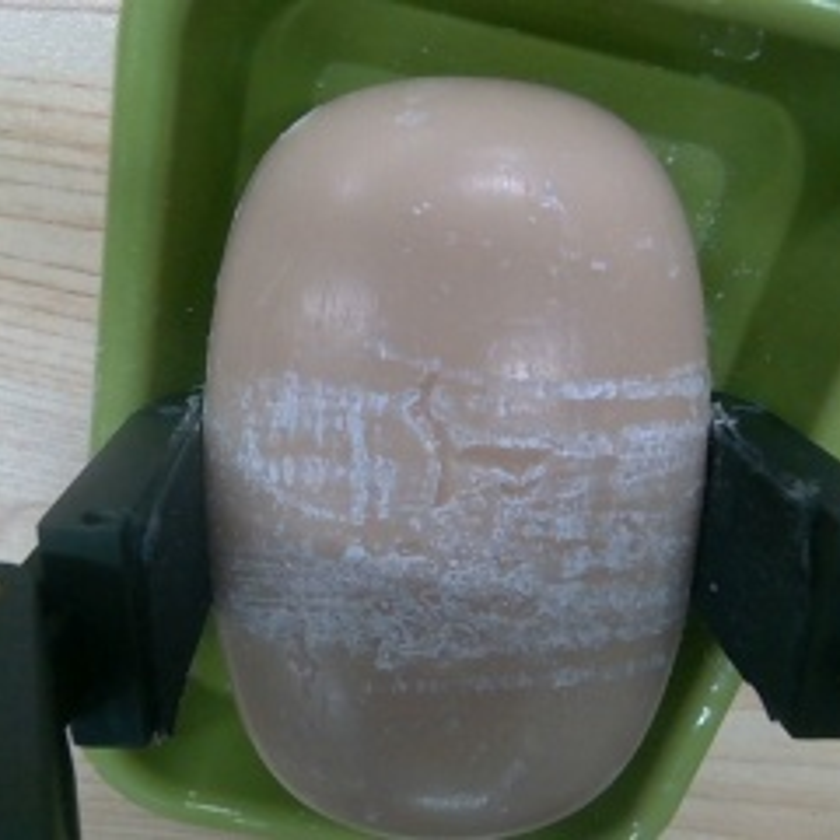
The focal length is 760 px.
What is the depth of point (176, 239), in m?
0.09
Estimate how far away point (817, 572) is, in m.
0.07
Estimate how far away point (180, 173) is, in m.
0.09
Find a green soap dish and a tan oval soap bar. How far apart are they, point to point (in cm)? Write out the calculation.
Green soap dish: at (831, 166), depth ≈ 10.2 cm
Tan oval soap bar: at (456, 376), depth ≈ 6.6 cm
Difference across the image ≈ 6.1 cm
Depth difference = 10.2 - 6.6 = 3.6 cm
Distance = √(difference across the image² + depth difference²) = √(6.1² + 3.6²) = 7.1 cm
